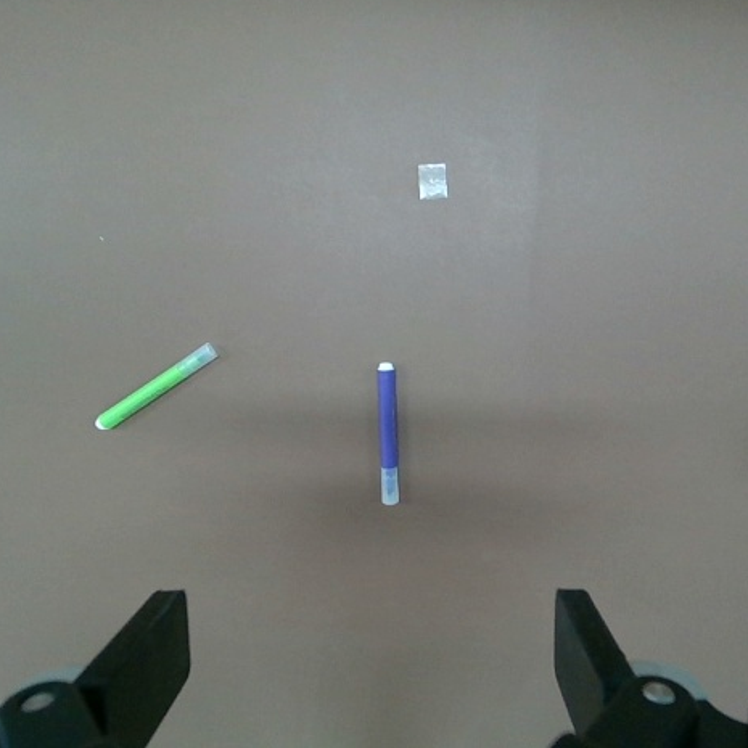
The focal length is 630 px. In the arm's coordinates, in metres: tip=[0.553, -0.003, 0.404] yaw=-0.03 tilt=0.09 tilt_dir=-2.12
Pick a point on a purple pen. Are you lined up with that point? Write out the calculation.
Purple pen: pixel (386, 374)
Spot straight below the gripper: (420, 364)
Gap right in the picture ≈ -0.029 m
Gap up in the picture ≈ -0.007 m
Picture right, in the arm's axes = (cos(yaw), sin(yaw)) = (cos(-0.03), sin(-0.03)) = (1.000, -0.030)
Picture up, in the arm's axes = (-sin(yaw), cos(yaw)) = (0.030, 1.000)
Move = gap right × picture right + gap up × picture up = -0.029 × (1.000, -0.030) + (-0.007) × (0.030, 1.000) = (-0.029, -0.006) m
Target = tip + move = (0.553, -0.003) + (-0.029, -0.006) = (0.524, -0.009) m
Length of the move = √((-0.029)² + (-0.006)²) = 0.030 m
Lined up (within 0.02 m)? 0.030 ≥ 0.02, so no
